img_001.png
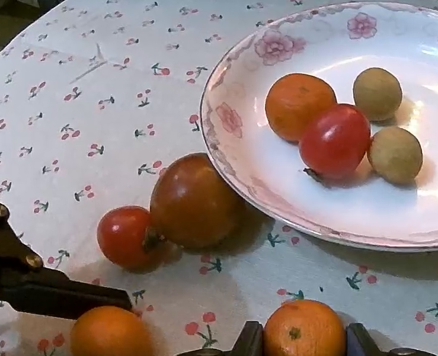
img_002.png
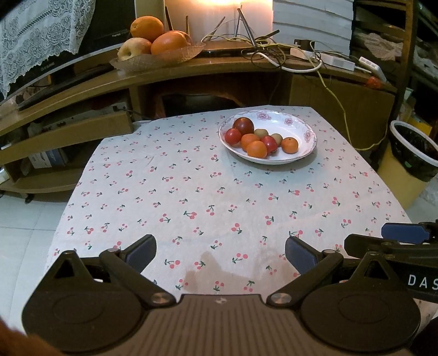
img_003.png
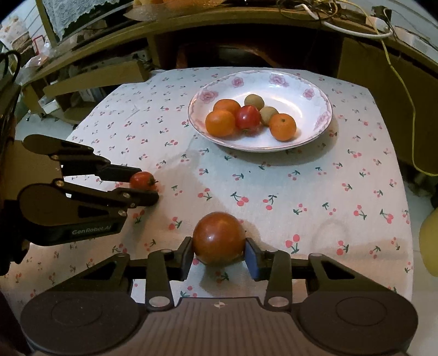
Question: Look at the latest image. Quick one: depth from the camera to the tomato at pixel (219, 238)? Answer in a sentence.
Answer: It's 0.13 m away.

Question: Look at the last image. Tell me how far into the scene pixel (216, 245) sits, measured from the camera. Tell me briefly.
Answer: Roughly 0.13 m.

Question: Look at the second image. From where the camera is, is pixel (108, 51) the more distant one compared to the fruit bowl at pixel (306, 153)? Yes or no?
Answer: Yes

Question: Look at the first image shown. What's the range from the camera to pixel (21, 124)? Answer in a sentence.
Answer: Its depth is about 0.31 m.

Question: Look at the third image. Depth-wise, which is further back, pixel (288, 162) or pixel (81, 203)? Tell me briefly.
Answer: Pixel (288, 162), by depth.

